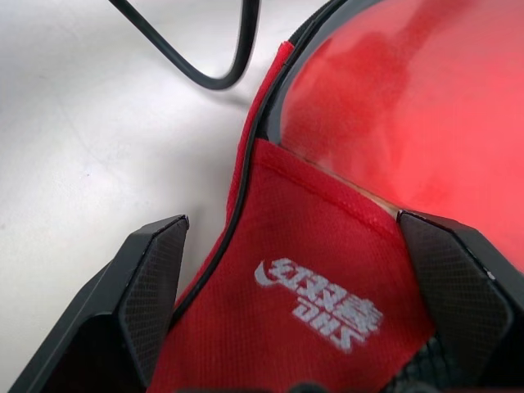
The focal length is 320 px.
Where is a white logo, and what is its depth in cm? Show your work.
Pixel: (345, 318)
Edge pixels: (271, 264), (368, 334)
Apparent size = √((368 − 271)² + (334 − 264)²) = 120 px
Real size ≈ 3.1 cm
Depth = focal length × real size ÷ apparent size = 320 × 3.1 ÷ 120 = 8.3 cm
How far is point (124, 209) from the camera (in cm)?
12.5
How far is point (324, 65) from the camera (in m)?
0.121
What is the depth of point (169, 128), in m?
0.142
